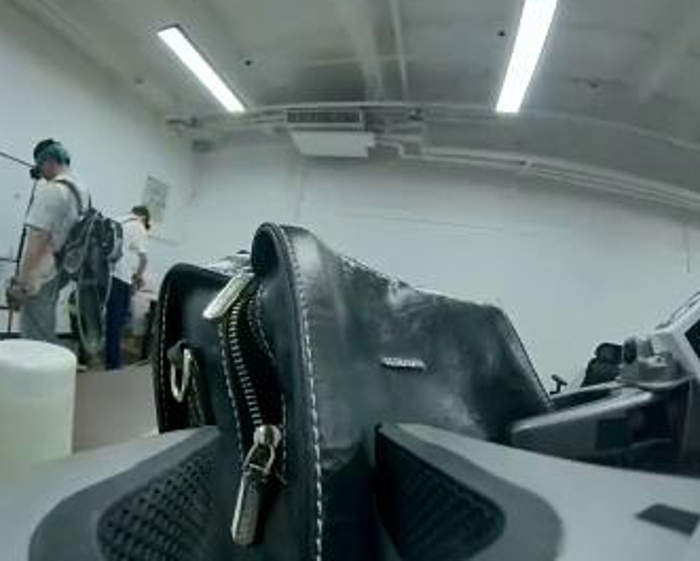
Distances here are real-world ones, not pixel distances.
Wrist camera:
Prompt: How far is the spot at 451,263 to the spot at 130,106? Tell me briefly.
Response: Roughly 4.27m.

Prompt: Looking at this photo, what's the depth of the spot at 5,236? Tell me briefly.
Response: Estimated at 1.80m.

Prompt: Need depth of the spot at 106,121 from the camera. Answer in a sentence.
Response: The spot at 106,121 sits about 2.73m away.

Prompt: When you look at this photo, can you tell me which of the two, the spot at 246,92 or the spot at 79,244, is positioned farther away from the camera that took it? Answer in a sentence.
Response: The more distant is the spot at 246,92.

Prompt: What's the 3D distance the spot at 79,244 to the spot at 246,92? Tell me briefly.
Response: Estimated: 2.91m.

Prompt: what is distance of the spot at 546,140 to the camera
Answer in a sentence.
Response: I'd say 3.48m.

Prompt: What depth would a depth sensor at the camera report for the spot at 451,263? Answer in a sentence.
Response: It's about 3.61m away.

